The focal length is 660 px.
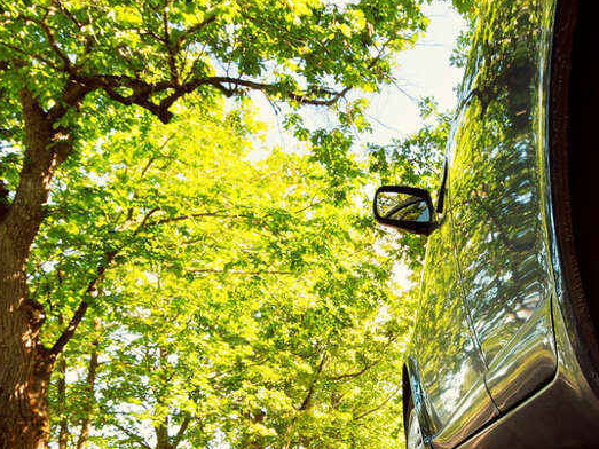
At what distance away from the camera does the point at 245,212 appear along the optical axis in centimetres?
1264

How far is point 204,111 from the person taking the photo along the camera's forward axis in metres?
11.9

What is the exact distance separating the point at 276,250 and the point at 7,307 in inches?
208

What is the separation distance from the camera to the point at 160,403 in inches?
633

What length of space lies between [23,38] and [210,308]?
29.8ft

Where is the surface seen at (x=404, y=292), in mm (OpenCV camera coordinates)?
(2911, 1933, 19307)

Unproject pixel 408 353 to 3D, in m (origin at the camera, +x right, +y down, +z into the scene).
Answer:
(0.60, 0.73, 3.87)

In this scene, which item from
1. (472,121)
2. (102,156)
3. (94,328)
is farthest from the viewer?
(94,328)

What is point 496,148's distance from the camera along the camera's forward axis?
6.38 feet

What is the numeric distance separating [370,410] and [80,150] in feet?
69.2

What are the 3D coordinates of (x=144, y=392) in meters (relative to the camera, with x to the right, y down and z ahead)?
(-4.02, 4.37, 16.84)

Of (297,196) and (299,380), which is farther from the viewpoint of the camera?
(299,380)

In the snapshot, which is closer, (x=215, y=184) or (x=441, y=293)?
(x=441, y=293)

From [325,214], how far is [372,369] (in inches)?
619

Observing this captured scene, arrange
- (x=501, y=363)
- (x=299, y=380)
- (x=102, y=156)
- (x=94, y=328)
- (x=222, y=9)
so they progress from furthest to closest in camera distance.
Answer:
(x=299, y=380)
(x=94, y=328)
(x=102, y=156)
(x=222, y=9)
(x=501, y=363)

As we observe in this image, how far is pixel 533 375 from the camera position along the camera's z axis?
5.52 ft

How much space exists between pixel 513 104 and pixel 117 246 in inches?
415

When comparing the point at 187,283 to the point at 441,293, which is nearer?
the point at 441,293

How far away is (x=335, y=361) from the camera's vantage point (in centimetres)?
2760

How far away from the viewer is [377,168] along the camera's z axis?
11.4m

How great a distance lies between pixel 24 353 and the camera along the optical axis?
951 centimetres

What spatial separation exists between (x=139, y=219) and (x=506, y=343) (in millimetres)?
11206

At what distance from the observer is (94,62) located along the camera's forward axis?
8724 mm
